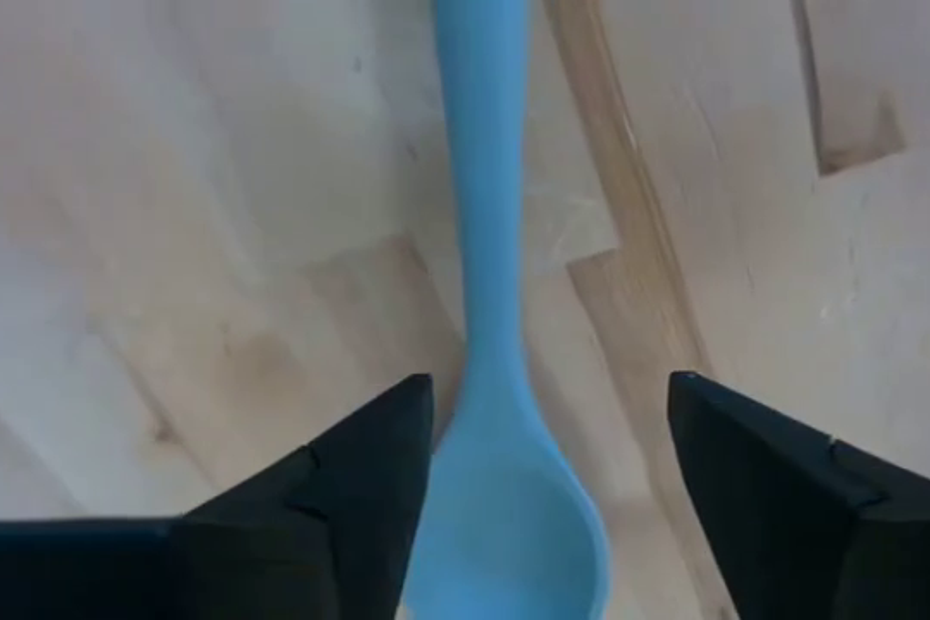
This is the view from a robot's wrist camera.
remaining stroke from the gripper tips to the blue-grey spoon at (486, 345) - 1in
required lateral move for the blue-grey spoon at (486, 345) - left
